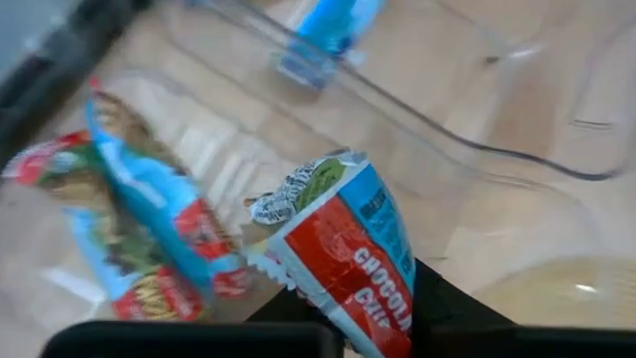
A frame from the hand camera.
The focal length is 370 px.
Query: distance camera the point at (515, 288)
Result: Around 24.4 centimeters.
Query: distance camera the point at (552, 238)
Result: Around 26.0 centimeters.
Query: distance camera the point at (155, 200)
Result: Around 17.8 centimeters.
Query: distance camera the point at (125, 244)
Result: Around 17.2 centimeters.
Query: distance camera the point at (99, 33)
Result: Around 20.8 centimeters.
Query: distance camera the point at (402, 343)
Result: Around 6.4 centimeters.
